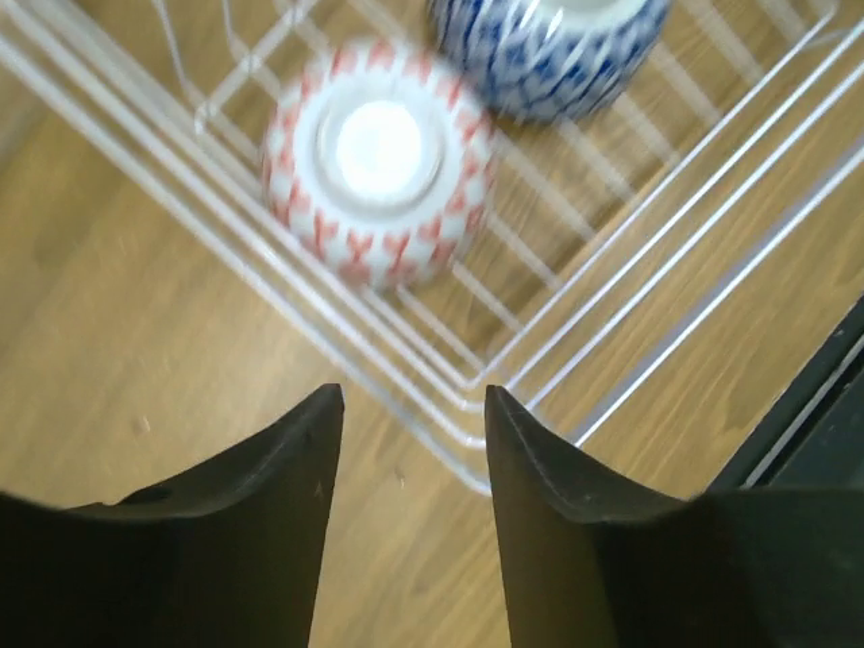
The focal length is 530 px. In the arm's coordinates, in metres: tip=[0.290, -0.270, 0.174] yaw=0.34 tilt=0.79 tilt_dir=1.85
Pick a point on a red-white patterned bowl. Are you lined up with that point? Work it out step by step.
Red-white patterned bowl: at (380, 161)
Spot straight below the gripper: (410, 339)
Offset right in the picture ≈ -0.012 m
Offset up in the picture ≈ 0.080 m
Picture right, in the arm's axes = (cos(yaw), sin(yaw)) = (cos(0.34), sin(0.34)) = (0.943, 0.333)
Picture up, in the arm's axes = (-sin(yaw), cos(yaw)) = (-0.333, 0.943)
Move = offset right × picture right + offset up × picture up = -0.012 × (0.943, 0.333) + 0.080 × (-0.333, 0.943) = (-0.038, 0.071) m
New position = tip + move = (0.290, -0.270) + (-0.038, 0.071) = (0.252, -0.199) m
Distance to move = √((-0.038)² + 0.071²) = 0.081 m
Lined up (within 0.02 m)? 0.081 ≥ 0.02, so no
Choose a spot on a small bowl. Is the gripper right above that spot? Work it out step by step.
Small bowl: at (542, 60)
Spot straight below the gripper: (410, 339)
Offset right in the picture ≈ 0.057 m
Offset up in the picture ≈ 0.128 m
Picture right, in the arm's axes = (cos(yaw), sin(yaw)) = (cos(0.34), sin(0.34)) = (0.943, 0.333)
Picture up, in the arm's axes = (-sin(yaw), cos(yaw)) = (-0.333, 0.943)
Move = offset right × picture right + offset up × picture up = 0.057 × (0.943, 0.333) + 0.128 × (-0.333, 0.943) = (0.011, 0.140) m
New position = tip + move = (0.290, -0.270) + (0.011, 0.140) = (0.301, -0.130) m
Distance to move = √(0.011² + 0.140²) = 0.140 m
Lined up (within 0.02 m)? 0.140 ≥ 0.02, so no
